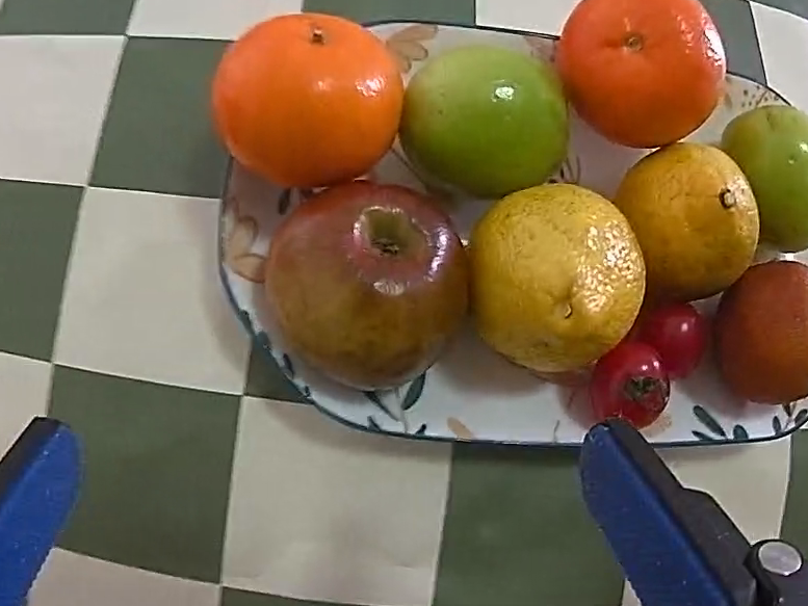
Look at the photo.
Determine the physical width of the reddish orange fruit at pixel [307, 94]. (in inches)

Approx. 2.4 in.

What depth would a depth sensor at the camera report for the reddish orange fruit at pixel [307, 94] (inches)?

Approx. 7.3 in.

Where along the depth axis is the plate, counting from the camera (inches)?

Approx. 8.5 in.

